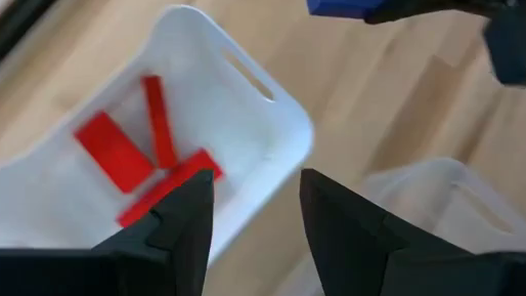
Along the tool axis, the white bin seen at (240,94) sits beyond the tool tip by 20.1 cm.
